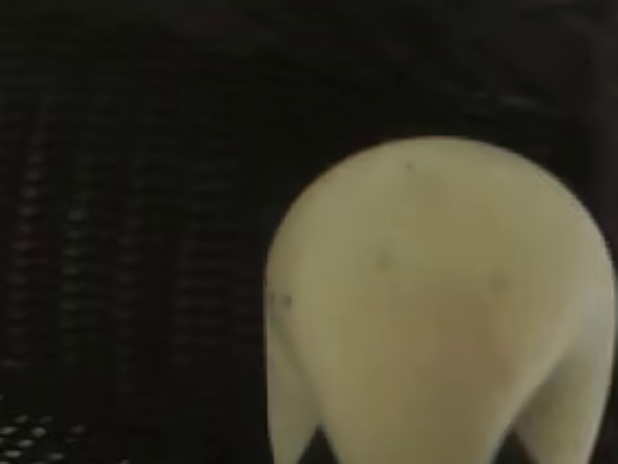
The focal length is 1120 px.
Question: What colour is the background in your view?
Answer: Very dark, almost black

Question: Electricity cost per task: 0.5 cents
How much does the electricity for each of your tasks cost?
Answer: The electricity costs 0.5 cents per task.

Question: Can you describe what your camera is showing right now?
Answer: A pale, rounded shape with a few small dark specks fills much of the lower right, and it is probably part of my gripper. Behind it is a very dark area with faint rows of a mesh-like pattern on the left. The picture is dim and a bit blurry.

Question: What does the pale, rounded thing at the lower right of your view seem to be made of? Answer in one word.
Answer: Plastic

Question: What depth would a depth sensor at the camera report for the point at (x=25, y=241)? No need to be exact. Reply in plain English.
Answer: In this image, the depth of the point at (x=25, y=241) is roughly 37 centimetres.

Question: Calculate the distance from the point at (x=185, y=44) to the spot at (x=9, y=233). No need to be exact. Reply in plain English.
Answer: From the point at (x=185, y=44) to the spot at (x=9, y=233) it is 9 centimetres.

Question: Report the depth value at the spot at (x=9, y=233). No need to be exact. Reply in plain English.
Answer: Seen from the camera, the spot at (x=9, y=233) lies at a depth of 37 centimetres.

